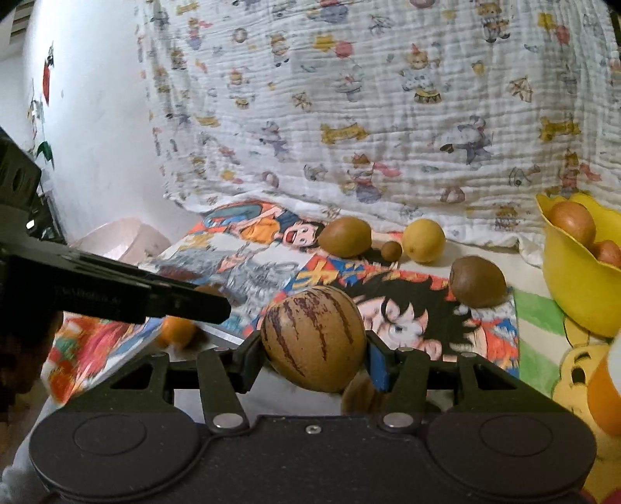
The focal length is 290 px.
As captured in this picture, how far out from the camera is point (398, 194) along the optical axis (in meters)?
0.409

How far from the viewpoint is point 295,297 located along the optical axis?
12.9cm

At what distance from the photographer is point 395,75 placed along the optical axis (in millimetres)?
313

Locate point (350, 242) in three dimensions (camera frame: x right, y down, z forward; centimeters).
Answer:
(4.7, -3.3, 37.1)

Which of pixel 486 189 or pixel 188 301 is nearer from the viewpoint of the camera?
pixel 188 301

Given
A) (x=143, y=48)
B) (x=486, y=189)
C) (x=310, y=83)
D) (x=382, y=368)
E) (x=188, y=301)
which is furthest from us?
(x=143, y=48)

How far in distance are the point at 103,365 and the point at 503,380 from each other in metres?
0.363

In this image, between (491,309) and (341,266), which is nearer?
(491,309)

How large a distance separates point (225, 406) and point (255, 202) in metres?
0.515

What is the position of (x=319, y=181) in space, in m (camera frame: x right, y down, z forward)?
(0.008, -0.140, 0.458)

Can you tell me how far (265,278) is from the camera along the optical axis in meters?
0.371

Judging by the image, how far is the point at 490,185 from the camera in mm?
331

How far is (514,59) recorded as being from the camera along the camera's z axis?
0.220 metres

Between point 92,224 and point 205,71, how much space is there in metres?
1.429

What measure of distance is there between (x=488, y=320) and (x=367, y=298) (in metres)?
0.134

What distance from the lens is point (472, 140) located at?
310 millimetres

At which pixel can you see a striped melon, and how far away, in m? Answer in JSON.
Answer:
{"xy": [313, 340], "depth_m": 0.115}

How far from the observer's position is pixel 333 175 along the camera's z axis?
0.436 meters
